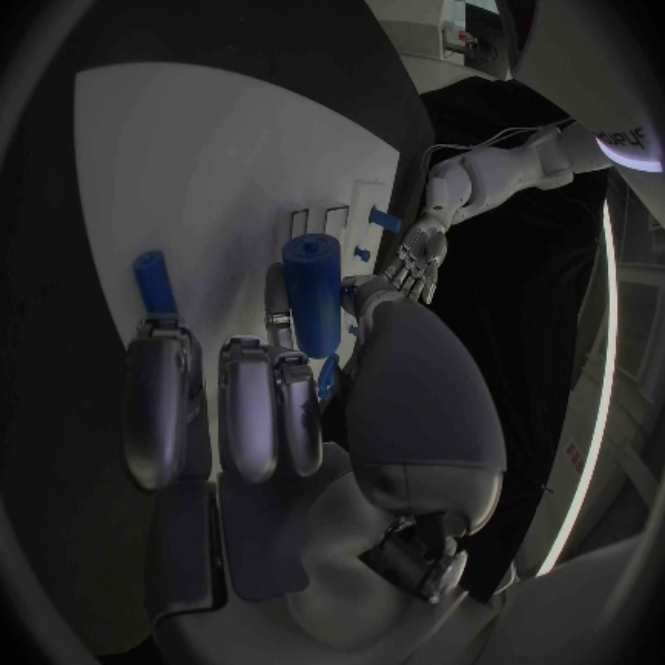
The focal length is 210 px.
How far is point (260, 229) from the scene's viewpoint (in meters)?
0.126

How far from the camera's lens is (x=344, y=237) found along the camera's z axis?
22.6 centimetres

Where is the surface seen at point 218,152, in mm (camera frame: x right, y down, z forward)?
(-57, -74, 80)

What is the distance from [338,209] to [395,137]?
204mm

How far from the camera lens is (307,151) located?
0.132 metres

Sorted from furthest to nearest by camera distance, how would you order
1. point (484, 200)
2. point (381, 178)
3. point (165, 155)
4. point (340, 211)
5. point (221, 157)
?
point (484, 200)
point (381, 178)
point (340, 211)
point (221, 157)
point (165, 155)

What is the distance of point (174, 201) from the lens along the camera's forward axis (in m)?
0.072

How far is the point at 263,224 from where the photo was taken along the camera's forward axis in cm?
12.7

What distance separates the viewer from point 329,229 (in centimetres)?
17.0

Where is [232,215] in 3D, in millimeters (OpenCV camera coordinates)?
(-57, -54, 104)

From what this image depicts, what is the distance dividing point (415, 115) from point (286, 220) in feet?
1.215

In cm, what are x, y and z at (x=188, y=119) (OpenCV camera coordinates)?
(-6.4, -7.7, 6.0)

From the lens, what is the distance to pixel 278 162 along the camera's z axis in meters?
0.115

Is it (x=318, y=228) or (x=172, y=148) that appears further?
(x=318, y=228)

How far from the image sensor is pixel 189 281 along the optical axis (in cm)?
9.5

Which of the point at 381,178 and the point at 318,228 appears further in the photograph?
the point at 381,178

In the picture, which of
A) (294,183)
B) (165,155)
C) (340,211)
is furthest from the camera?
(340,211)

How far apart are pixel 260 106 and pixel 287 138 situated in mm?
29

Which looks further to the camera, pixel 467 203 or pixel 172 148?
pixel 467 203

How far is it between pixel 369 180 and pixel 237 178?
0.628 ft

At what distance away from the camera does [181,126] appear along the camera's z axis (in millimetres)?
59

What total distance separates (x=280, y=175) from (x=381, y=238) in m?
0.305

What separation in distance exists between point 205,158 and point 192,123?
1.6cm
